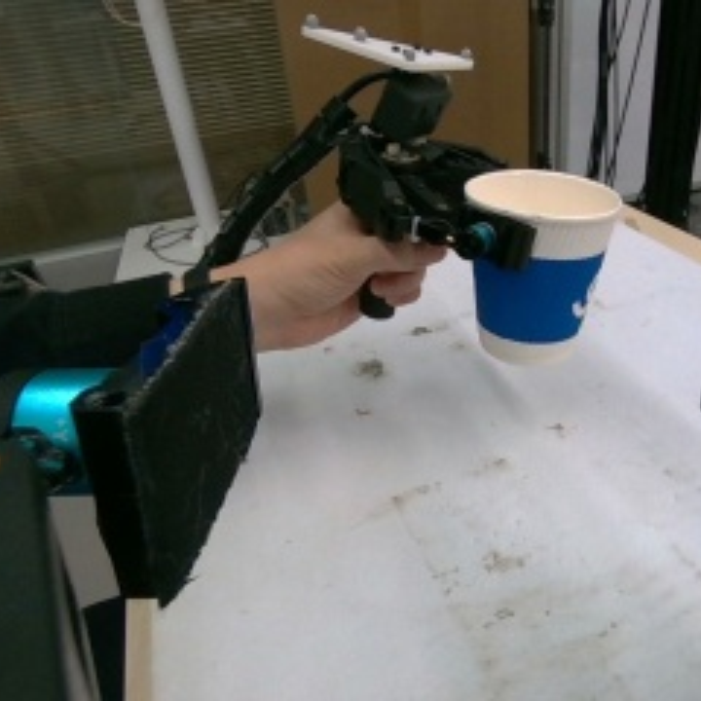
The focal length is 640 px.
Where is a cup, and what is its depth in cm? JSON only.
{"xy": [533, 299], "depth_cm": 33.4}
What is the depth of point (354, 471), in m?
0.401
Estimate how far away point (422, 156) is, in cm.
36.2
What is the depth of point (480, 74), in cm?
191.5
